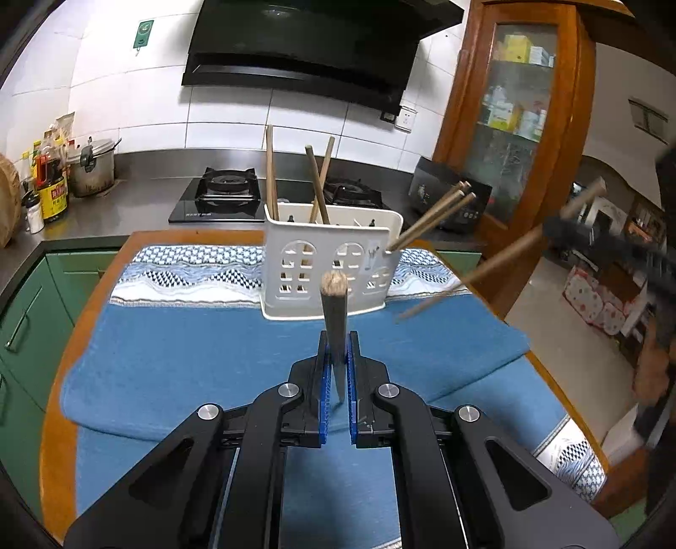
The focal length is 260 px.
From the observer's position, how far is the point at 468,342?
0.376 m

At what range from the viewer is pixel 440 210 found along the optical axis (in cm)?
29.7

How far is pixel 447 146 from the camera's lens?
1129mm

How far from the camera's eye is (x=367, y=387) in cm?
8.2

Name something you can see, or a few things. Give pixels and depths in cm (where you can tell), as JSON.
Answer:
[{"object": "white utensil holder", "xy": [296, 270], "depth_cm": 30.7}, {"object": "wooden chopstick", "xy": [334, 308]}, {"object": "blue cloth", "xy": [178, 359], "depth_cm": 24.6}]

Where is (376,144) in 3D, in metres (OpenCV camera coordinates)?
(0.165, -0.597, 1.094)

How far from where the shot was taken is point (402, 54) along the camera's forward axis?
2.541ft

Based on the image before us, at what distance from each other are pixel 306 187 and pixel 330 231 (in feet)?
2.516

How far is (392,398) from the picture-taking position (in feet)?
0.242

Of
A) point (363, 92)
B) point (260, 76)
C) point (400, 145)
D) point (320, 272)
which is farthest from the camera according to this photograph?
point (400, 145)

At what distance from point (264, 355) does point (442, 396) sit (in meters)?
0.231

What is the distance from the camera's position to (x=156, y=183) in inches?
30.27

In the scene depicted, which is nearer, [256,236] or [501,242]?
[256,236]

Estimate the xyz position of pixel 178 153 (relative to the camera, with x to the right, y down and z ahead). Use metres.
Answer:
(-0.641, -0.471, 0.802)

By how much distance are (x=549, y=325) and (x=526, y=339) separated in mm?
2509

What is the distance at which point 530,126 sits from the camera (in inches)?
28.86

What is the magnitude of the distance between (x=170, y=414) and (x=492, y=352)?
444 mm

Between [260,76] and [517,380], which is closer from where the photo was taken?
[517,380]
